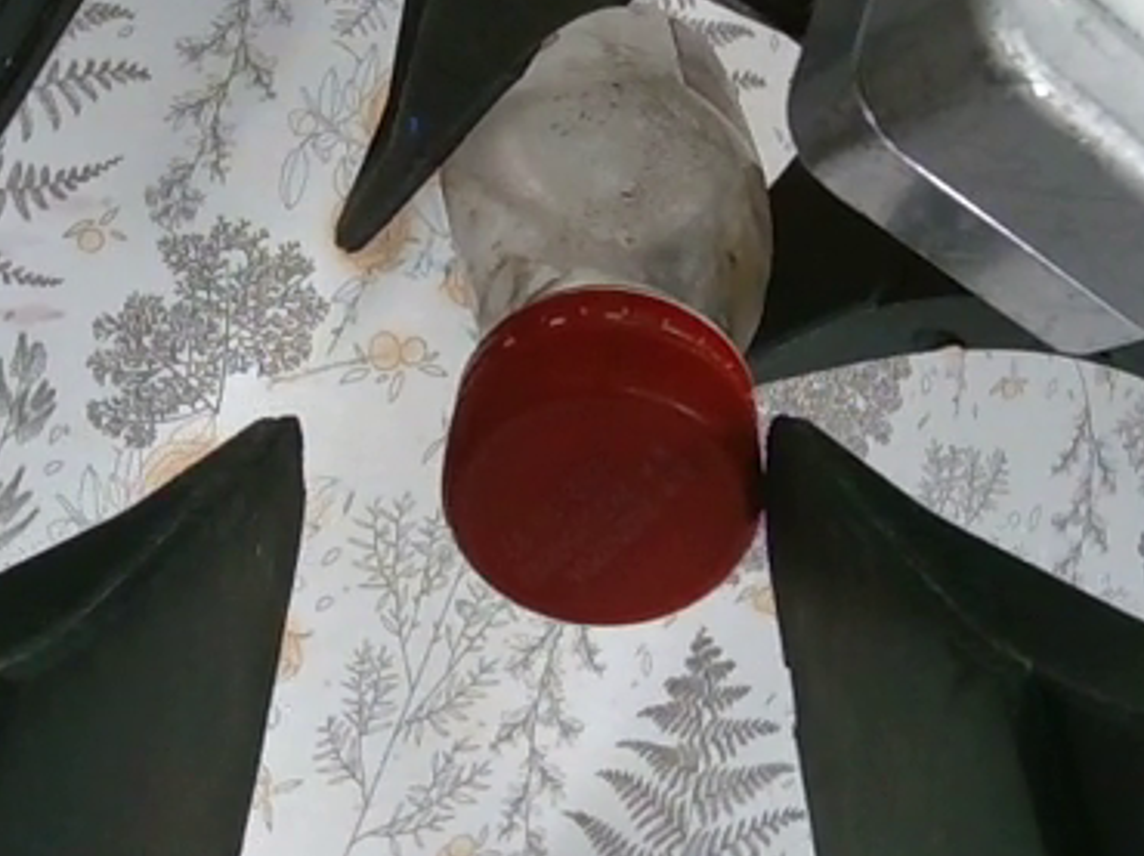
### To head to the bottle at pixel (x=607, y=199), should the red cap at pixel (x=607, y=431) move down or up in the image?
up

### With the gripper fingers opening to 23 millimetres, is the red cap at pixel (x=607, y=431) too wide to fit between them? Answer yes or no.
yes

